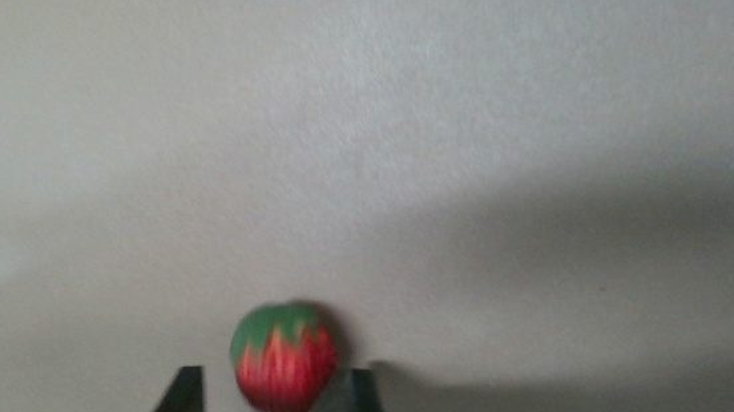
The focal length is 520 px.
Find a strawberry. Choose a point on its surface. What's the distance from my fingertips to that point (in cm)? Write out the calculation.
Where the fingertips would meet: at (277, 396), depth ≈ 16.4 cm
Strawberry: at (283, 352), depth ≈ 14.9 cm
Forward = object depth - fingertip depth = 14.9 - 16.4 = -1.5 cm
Right of the fingertips ≈ 0.3 cm
Down from the fingertips ≈ -1.8 cm
Straight-line distance = √(forward² + right² + down²) = √((-1.5)² + 0.3² + (-1.8)²) = 2.4 cm
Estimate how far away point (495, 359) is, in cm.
14.4
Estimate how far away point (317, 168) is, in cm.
15.9
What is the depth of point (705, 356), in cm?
12.5
